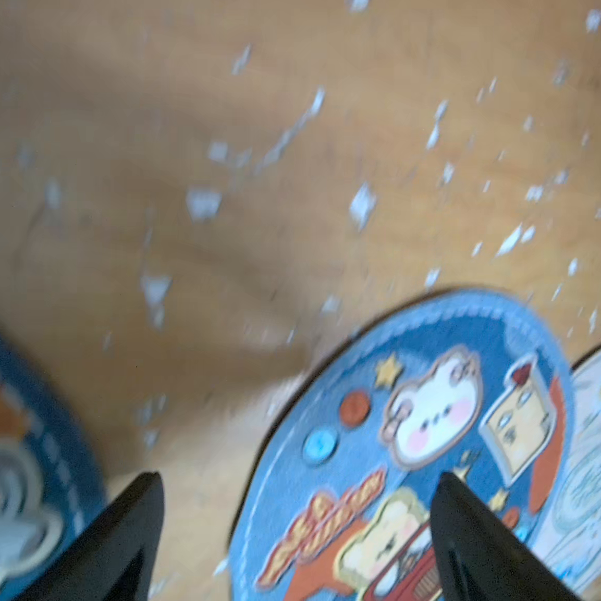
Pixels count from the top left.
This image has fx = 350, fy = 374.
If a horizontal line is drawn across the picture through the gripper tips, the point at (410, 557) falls below it.
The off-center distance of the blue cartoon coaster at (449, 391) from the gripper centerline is 71 mm to the right.
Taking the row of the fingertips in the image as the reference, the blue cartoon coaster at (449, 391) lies above it.
